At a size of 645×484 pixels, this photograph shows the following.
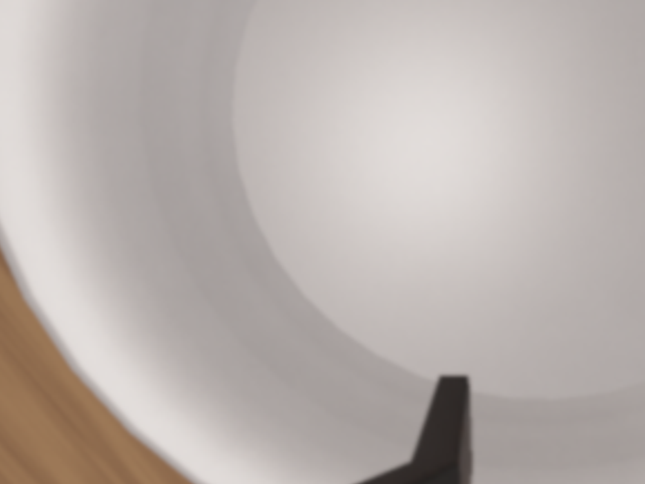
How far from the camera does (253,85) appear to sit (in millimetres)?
264

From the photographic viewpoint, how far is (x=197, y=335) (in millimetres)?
288

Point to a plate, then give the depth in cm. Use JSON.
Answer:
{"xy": [534, 132], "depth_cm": 25.7}

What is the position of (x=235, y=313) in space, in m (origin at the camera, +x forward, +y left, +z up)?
(0.288, 0.020, -0.018)

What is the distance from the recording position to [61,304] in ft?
0.920

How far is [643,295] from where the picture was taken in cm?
27.1

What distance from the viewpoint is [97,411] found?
321 mm

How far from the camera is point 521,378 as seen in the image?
28.8cm

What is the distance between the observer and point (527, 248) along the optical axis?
0.887ft

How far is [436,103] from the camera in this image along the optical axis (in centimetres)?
25.8
